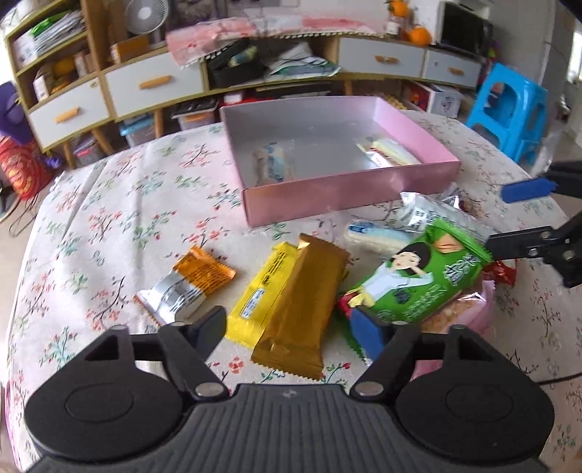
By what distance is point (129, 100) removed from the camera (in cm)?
77.1

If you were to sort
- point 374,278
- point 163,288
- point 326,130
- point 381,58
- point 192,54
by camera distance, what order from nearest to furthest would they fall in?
point 374,278 < point 163,288 < point 326,130 < point 192,54 < point 381,58

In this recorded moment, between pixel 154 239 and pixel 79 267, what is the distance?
9.0cm

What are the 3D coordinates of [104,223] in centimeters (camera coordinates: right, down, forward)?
(-20.8, -2.7, 25.5)

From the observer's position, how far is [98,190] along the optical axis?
293 millimetres

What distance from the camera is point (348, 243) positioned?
0.23 meters

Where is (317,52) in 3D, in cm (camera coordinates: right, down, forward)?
(12.6, -85.8, 96.8)

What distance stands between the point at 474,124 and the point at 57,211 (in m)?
1.61

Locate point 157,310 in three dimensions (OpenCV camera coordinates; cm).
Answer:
(-9.7, 4.7, 18.0)

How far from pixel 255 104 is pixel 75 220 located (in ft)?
0.93

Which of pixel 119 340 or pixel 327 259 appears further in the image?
pixel 327 259

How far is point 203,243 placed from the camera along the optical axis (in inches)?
9.20

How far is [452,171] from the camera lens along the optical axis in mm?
265

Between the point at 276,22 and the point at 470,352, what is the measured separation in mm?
1126

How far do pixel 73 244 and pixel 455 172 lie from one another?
44.9 cm

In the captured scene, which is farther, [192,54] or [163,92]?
[163,92]

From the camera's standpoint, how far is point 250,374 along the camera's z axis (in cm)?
16.5

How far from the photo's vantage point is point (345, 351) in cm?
17.4

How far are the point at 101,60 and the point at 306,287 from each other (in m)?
1.09

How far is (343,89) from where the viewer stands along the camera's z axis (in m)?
1.12

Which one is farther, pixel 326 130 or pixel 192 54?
pixel 192 54

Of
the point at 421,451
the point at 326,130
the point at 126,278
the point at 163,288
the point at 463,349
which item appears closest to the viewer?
the point at 421,451

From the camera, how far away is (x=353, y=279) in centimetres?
20.9
